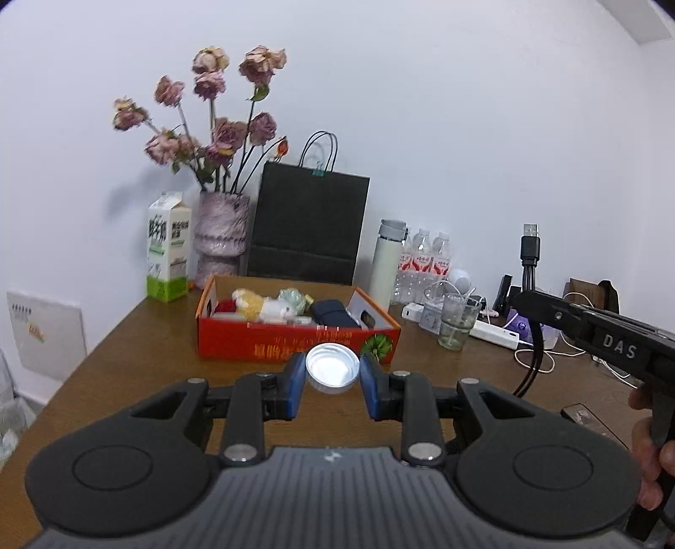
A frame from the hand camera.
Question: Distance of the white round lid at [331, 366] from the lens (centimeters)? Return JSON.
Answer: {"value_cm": 15.3}

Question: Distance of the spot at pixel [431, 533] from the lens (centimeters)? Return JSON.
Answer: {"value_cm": 3.7}

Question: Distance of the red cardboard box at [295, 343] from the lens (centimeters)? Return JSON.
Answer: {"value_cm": 47.4}

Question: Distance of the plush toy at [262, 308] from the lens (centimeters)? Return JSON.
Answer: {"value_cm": 57.6}

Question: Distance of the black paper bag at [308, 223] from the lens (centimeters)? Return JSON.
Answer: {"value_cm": 72.8}

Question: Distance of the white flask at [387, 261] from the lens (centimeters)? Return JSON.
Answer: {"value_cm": 73.9}

